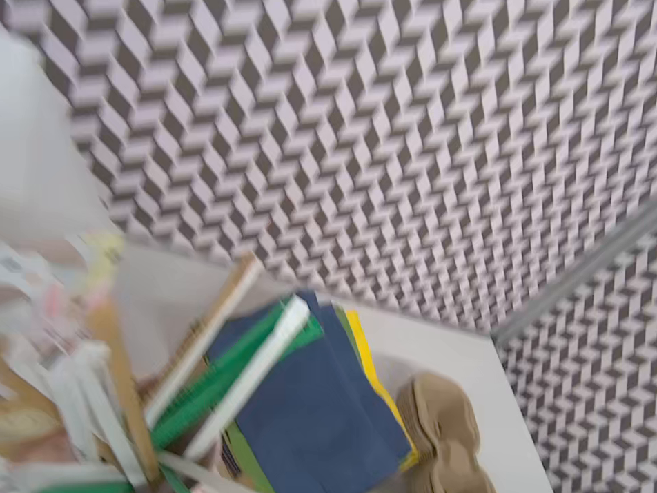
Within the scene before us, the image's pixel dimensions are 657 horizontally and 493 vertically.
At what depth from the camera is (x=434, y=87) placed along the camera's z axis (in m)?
0.54

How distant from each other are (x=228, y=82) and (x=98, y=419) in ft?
1.09

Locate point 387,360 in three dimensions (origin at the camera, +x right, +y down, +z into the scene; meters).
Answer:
(0.094, 0.168, 0.695)

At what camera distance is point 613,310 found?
0.73 meters

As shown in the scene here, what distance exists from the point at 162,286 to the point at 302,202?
196 mm

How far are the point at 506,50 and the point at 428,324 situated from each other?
1.445 ft

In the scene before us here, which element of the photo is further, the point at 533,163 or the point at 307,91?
the point at 533,163

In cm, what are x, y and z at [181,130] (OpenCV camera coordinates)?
(-14.6, -10.4, 50.5)

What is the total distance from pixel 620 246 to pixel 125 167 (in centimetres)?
73.1

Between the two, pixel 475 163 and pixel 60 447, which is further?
pixel 475 163

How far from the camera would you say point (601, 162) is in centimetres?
66.8

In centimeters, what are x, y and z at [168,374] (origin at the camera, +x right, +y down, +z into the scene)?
(-10.9, 8.4, 31.3)

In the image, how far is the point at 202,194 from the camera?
1.839 feet

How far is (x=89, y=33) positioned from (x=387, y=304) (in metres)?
0.52

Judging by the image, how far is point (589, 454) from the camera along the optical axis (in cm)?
69.1

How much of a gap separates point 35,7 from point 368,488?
1.527 ft

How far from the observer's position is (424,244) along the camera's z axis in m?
0.70

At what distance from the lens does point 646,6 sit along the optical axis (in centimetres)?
52.9

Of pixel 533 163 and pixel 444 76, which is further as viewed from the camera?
pixel 533 163

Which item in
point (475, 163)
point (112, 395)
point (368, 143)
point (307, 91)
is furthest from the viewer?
point (475, 163)

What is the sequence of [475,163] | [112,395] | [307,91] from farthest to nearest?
[475,163] → [307,91] → [112,395]

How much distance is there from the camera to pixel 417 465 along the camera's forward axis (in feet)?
1.67

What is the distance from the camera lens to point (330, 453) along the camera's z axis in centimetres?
41.5
